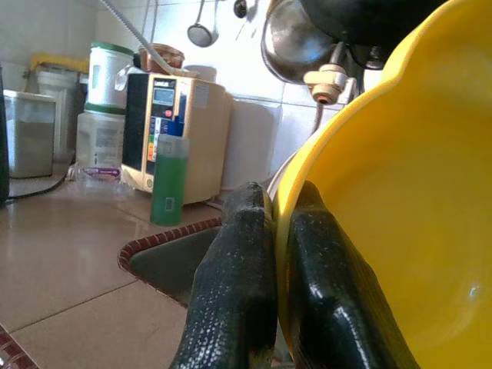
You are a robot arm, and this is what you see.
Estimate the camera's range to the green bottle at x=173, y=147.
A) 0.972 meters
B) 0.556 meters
B
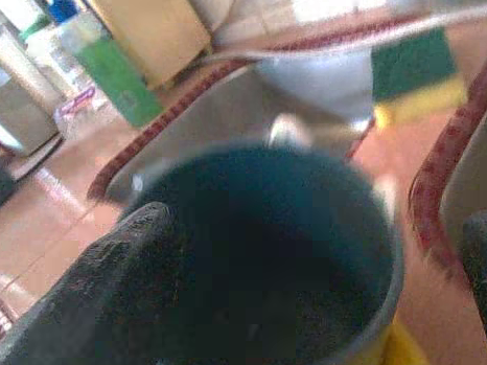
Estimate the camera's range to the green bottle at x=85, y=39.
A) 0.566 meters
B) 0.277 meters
A
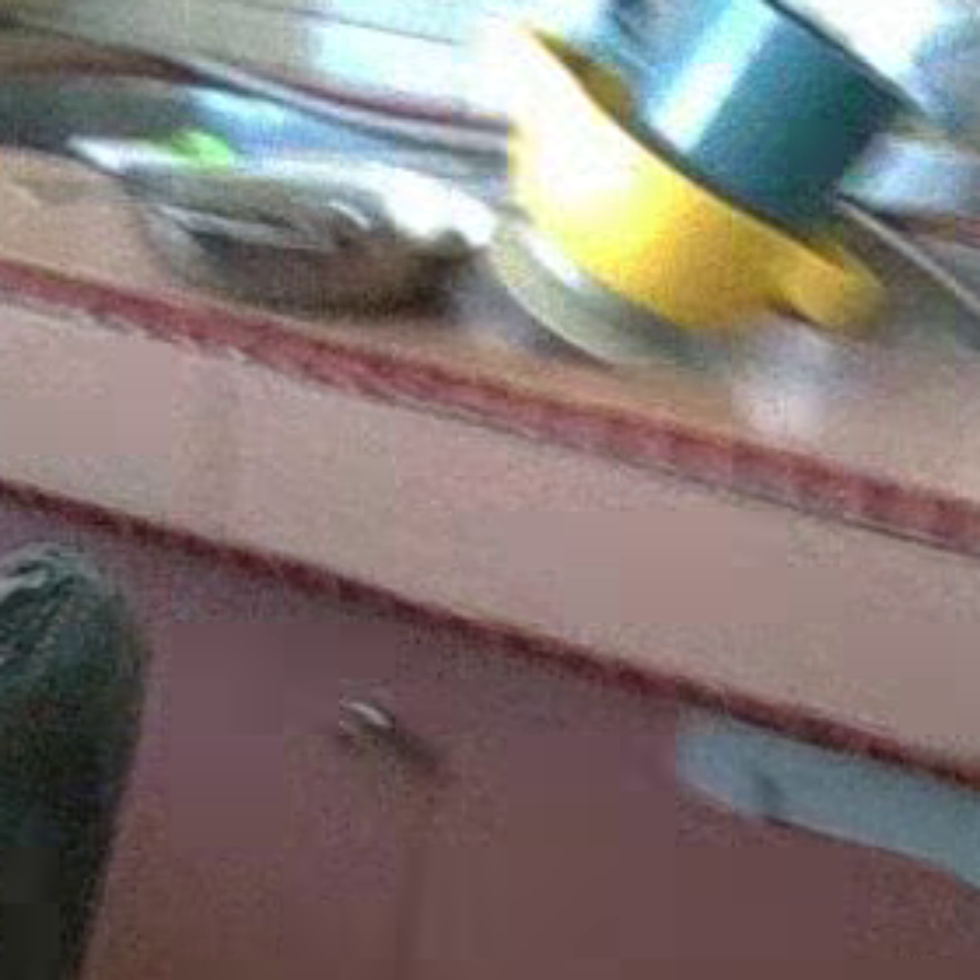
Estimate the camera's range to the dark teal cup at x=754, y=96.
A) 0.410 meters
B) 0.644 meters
A
